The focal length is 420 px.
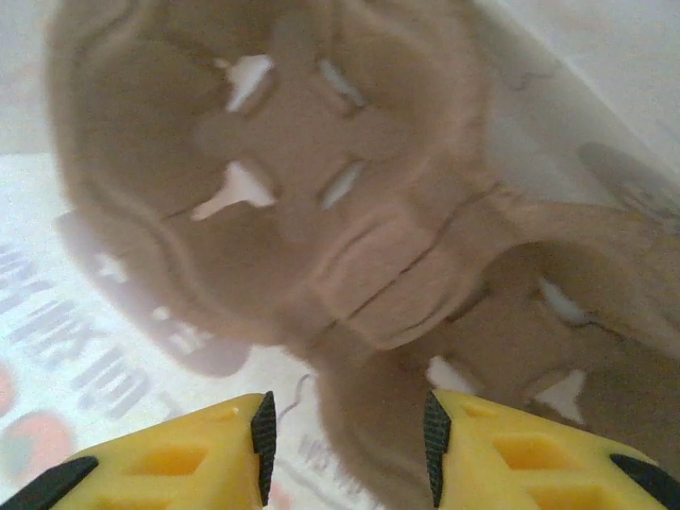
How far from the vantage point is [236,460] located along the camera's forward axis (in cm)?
6.7

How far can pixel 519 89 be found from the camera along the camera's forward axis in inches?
5.32

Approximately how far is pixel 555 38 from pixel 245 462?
5.71 inches

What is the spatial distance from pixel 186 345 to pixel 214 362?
0.61 inches

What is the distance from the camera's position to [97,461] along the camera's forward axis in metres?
0.063

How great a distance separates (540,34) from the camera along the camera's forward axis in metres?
0.130

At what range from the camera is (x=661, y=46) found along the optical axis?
0.124 m

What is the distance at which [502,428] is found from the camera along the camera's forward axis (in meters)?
0.071

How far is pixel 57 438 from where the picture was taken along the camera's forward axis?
234mm

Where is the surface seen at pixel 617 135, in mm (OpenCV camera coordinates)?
(88, -39, 132)

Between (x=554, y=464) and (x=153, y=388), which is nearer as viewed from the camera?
(x=554, y=464)

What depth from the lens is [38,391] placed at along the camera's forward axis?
0.228m

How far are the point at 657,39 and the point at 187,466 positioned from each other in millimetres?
165

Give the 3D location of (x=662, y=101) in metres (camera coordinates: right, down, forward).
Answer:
(0.099, -0.048, 0.127)

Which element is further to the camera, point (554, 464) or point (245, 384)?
point (245, 384)

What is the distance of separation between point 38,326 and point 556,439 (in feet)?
0.798

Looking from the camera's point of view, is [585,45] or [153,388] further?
[153,388]

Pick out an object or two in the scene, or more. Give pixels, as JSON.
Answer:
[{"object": "brown pulp carrier", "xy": [320, 203]}]
